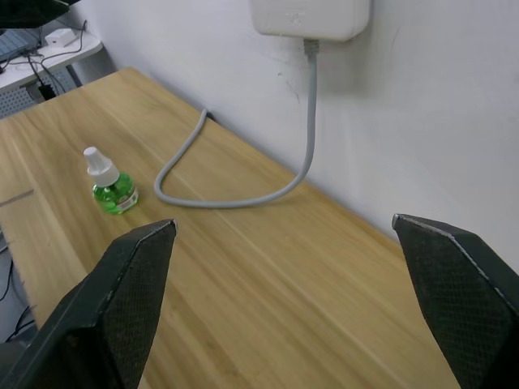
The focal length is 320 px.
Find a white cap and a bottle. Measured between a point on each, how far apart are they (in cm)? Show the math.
White cap: pixel (101, 169), depth ≈ 33.5 cm
Bottle: pixel (116, 194), depth ≈ 35.1 cm
Gap across the image ≈ 2.7 cm
Depth gap = 35.1 - 33.5 = 1.6 cm
Total distance = sqrt(gap across the image^2 + depth gap^2) = sqrt(2.7^2 + 1.6^2) = 3.1 cm
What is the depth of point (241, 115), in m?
0.44
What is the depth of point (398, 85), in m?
0.23
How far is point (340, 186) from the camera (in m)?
0.34
